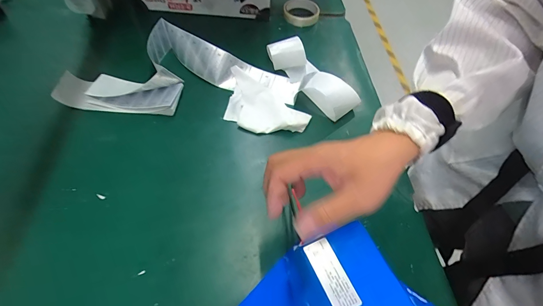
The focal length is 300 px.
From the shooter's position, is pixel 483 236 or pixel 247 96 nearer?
pixel 483 236

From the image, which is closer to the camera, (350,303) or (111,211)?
(350,303)

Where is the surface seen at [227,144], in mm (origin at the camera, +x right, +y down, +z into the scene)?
(-78, -15, 524)

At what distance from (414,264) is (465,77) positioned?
0.27 metres

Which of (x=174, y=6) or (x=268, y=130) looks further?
(x=174, y=6)

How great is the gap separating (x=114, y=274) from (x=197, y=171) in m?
0.18

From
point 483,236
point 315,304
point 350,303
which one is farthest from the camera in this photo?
point 483,236

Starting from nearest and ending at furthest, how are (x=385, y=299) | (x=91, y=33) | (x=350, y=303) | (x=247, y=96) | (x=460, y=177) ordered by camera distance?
(x=350, y=303), (x=385, y=299), (x=460, y=177), (x=247, y=96), (x=91, y=33)

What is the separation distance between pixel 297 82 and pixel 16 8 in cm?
62.8

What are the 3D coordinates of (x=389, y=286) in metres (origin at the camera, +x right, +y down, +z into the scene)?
(0.130, 0.147, 0.328)

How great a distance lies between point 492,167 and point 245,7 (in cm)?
58.1

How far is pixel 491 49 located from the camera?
0.957 ft

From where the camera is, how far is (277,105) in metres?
0.57

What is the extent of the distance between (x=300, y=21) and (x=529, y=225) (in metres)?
0.59

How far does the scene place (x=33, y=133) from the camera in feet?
2.06

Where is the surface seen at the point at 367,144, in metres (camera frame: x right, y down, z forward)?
(0.092, -0.008, 0.286)

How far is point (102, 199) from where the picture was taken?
446 mm

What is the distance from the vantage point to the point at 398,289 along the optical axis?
1.067ft

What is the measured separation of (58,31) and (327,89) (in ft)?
1.83

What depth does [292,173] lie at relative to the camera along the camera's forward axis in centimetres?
29.1

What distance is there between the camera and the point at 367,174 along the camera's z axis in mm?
269

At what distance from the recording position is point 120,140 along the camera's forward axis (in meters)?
0.50

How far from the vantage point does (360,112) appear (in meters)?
0.56
